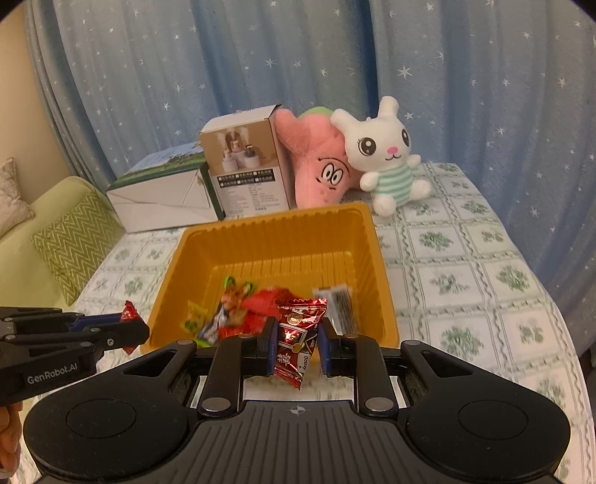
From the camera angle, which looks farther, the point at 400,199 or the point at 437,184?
the point at 437,184

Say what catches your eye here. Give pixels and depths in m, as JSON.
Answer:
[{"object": "dark red foil candy", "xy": [296, 337], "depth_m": 0.133}]

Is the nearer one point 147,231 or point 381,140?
point 381,140

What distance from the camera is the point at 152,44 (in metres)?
0.590

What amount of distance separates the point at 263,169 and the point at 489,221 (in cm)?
40.4

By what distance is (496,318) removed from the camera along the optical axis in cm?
27.0

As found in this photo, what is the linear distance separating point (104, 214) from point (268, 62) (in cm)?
99.5

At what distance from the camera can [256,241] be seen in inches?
15.66

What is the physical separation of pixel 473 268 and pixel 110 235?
1316 millimetres

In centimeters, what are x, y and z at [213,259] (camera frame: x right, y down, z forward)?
(-13.0, 0.2, 42.0)

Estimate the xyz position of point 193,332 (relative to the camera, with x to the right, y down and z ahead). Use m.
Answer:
(-0.132, 0.096, 0.331)

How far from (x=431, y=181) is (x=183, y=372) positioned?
0.568 metres

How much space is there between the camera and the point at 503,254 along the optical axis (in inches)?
13.05

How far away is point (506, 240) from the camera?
0.348 metres

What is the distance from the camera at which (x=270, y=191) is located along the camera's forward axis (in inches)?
19.62

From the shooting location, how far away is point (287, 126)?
1.408 ft

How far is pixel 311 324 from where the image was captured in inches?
5.32
